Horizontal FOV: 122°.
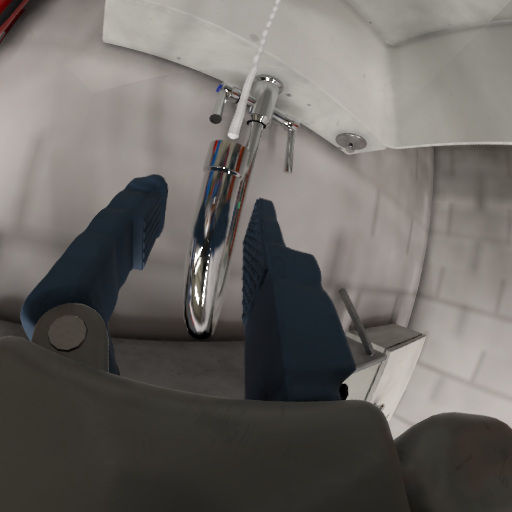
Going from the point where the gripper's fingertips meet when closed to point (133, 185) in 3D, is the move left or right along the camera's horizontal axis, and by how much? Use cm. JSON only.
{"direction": "left", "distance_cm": 5.6}

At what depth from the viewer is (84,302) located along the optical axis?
5.1cm

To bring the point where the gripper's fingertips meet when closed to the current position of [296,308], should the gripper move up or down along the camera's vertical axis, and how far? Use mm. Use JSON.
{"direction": "down", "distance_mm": 35}

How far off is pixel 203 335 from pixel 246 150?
0.137 metres

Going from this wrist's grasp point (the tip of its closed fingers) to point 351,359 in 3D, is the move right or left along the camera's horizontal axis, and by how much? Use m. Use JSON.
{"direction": "right", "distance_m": 0.029}

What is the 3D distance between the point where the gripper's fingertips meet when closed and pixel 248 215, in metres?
0.263

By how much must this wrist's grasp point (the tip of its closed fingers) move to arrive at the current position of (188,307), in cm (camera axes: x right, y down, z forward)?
(-3.9, 5.4, 0.5)

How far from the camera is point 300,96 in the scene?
0.334m

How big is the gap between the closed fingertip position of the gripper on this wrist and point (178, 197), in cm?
22.9

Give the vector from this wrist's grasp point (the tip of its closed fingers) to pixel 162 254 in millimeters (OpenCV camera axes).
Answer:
(-133, 19, 192)

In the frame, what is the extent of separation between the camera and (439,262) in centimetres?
84.8

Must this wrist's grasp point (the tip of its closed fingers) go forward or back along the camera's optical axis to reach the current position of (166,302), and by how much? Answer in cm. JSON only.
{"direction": "forward", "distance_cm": 20.5}

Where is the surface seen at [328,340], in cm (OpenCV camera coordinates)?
(1.9, 2.2, 5.7)

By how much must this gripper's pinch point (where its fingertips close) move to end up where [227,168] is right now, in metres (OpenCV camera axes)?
(-0.011, -0.028, -0.016)

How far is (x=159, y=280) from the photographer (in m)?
0.338

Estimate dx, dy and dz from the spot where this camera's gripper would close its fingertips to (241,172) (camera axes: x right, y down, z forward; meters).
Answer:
(-0.004, -0.028, -0.009)

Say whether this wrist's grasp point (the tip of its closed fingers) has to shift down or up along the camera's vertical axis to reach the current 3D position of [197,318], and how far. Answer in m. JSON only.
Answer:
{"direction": "down", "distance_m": 0.063}

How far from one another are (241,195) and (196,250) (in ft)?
0.661

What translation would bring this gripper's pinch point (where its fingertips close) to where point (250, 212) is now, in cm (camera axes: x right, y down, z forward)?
(-0.5, -5.3, 26.0)
